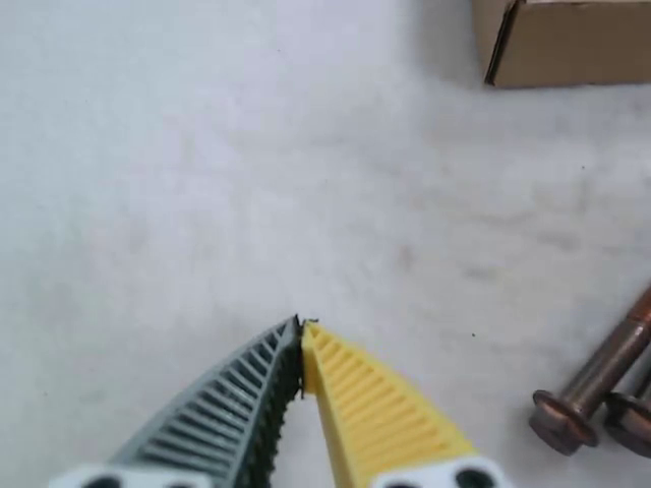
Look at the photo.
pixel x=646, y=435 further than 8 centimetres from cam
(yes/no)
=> Yes.
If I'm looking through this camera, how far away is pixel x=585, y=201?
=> 17.6 centimetres.
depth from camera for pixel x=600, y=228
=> 17.1 centimetres.
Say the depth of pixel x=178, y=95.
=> 22.8 centimetres.
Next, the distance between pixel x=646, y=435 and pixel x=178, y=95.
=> 23.1 centimetres.
